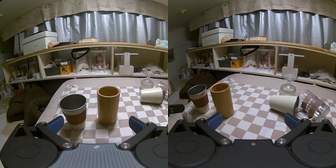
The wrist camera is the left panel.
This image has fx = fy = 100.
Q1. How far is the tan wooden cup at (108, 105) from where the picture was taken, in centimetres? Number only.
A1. 28.7

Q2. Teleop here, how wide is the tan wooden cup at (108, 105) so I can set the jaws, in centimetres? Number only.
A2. 6.7

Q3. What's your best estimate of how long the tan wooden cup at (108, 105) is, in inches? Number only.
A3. 5.3

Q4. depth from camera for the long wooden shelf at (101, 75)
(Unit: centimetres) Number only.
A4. 86.4

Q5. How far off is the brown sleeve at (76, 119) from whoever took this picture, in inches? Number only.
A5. 11.0

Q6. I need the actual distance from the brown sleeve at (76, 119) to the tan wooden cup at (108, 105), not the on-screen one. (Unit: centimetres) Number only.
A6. 10.5

